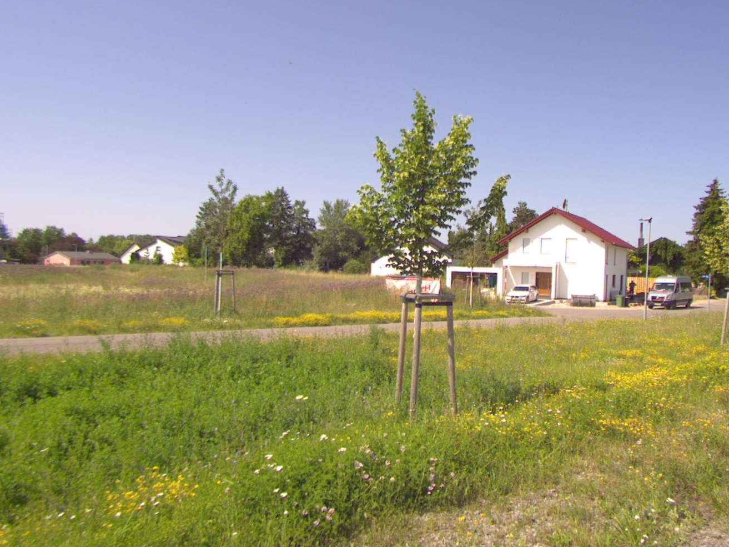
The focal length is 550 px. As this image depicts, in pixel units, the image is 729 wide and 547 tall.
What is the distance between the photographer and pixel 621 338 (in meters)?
16.8

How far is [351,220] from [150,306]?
1412cm

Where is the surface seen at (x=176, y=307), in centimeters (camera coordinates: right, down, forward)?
(-744, 131, 2216)

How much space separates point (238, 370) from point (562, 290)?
4550cm

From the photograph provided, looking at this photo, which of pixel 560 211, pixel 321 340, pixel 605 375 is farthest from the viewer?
pixel 560 211

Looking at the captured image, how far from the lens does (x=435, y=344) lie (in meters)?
14.5

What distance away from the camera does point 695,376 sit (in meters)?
7.53

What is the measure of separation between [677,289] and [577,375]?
38875 millimetres

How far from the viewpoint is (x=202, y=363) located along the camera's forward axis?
10.2 meters

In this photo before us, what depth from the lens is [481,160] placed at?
6.41 metres

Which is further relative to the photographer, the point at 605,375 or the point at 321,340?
the point at 321,340

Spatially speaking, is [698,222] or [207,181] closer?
[207,181]

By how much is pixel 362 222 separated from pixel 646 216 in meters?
23.7

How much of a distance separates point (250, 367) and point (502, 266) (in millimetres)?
45126

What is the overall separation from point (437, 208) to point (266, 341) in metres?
7.58

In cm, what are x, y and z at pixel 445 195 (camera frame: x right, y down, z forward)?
(106, -98, 718)

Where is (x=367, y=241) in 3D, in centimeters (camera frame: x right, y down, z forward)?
(4, -38, 686)

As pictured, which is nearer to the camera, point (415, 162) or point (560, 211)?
point (415, 162)

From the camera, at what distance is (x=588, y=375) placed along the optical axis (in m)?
10.0

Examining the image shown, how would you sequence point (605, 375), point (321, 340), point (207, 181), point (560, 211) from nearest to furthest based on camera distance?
point (605, 375)
point (321, 340)
point (207, 181)
point (560, 211)

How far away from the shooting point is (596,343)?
15.6 metres

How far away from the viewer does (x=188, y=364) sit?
10051 millimetres

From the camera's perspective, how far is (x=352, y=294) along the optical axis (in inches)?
1261
